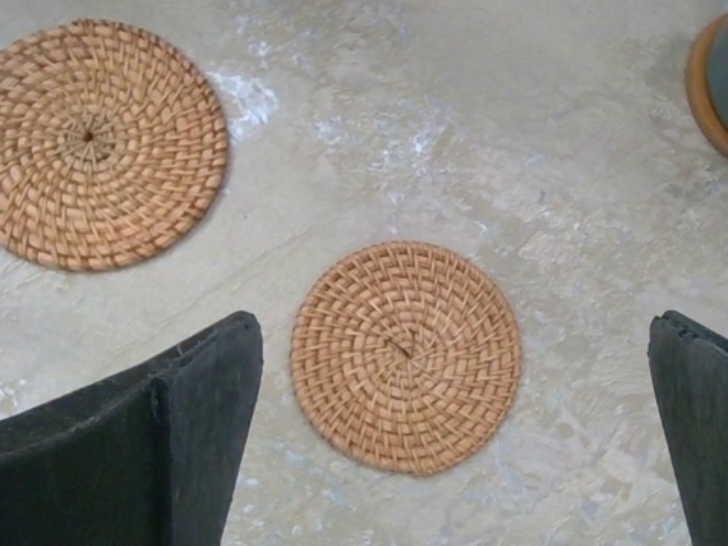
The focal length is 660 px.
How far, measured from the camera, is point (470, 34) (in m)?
0.310

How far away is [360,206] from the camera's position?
11.66 inches

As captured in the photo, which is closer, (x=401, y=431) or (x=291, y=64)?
(x=401, y=431)

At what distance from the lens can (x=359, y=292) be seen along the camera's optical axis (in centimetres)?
28.7

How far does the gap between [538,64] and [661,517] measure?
0.719 ft

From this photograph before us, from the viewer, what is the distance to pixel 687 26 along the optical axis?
0.316 meters

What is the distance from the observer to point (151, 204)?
0.944 feet

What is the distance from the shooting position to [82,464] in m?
0.086

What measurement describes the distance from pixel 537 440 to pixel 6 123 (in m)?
0.258

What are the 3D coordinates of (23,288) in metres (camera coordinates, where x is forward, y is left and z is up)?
(0.286, 0.135, -0.006)

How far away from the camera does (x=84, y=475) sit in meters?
0.086

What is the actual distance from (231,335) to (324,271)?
157 mm

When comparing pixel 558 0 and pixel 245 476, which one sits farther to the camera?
pixel 558 0

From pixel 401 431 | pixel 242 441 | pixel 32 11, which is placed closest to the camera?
pixel 242 441

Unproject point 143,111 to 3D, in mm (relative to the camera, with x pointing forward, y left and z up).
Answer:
(293, 92, 68)

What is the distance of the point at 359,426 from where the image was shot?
279 mm

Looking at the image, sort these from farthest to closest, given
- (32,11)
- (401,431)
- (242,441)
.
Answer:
(32,11)
(401,431)
(242,441)

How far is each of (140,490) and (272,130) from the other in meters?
0.220

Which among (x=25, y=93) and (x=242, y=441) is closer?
(x=242, y=441)

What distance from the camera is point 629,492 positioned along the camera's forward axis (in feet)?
0.931

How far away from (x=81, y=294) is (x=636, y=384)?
242 mm

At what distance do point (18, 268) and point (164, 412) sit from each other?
0.692 ft

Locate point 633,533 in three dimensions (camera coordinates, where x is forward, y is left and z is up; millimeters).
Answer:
(282, -120, -116)
